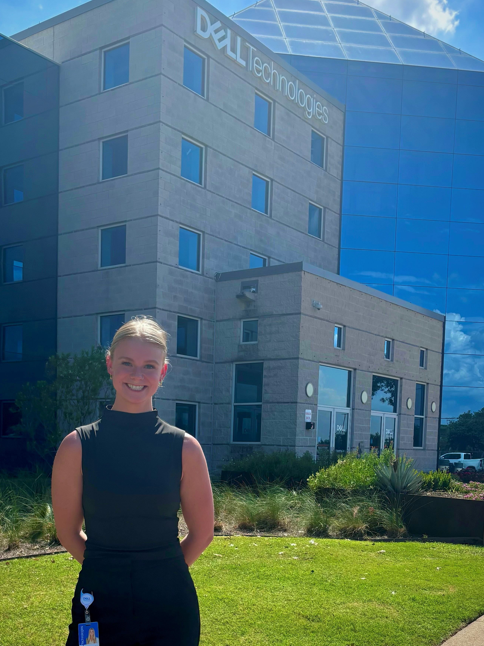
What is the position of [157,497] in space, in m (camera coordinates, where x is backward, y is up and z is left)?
(-2.59, -0.68, 0.33)

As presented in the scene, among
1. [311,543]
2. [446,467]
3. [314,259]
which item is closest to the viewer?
[311,543]

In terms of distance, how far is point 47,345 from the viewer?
2168 centimetres

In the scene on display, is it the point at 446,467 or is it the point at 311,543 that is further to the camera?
the point at 446,467

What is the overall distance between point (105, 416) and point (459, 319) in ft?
115

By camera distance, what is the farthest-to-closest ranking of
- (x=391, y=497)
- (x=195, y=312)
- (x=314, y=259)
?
(x=314, y=259) > (x=195, y=312) > (x=391, y=497)

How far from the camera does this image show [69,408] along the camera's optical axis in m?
17.6

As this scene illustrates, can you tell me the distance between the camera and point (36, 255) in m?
22.0

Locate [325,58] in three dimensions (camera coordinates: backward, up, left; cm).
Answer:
(-3512, 1368, -432)

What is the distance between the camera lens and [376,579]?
764cm

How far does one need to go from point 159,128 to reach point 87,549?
1892 cm

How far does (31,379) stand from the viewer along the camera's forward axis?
21.0 m

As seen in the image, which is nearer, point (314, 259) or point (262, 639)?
point (262, 639)

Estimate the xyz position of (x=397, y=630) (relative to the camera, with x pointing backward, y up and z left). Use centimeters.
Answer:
(-582, -268, -136)

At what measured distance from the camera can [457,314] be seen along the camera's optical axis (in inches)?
1399

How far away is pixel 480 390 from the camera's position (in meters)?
35.1

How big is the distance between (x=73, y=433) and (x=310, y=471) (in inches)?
547

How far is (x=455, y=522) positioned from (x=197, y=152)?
1471 centimetres

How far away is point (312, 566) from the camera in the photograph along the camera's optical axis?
8.19m

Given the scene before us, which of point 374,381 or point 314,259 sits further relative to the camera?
point 314,259

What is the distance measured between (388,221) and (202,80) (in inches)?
627

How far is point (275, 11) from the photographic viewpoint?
133 ft

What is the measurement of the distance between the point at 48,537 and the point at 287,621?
14.8ft
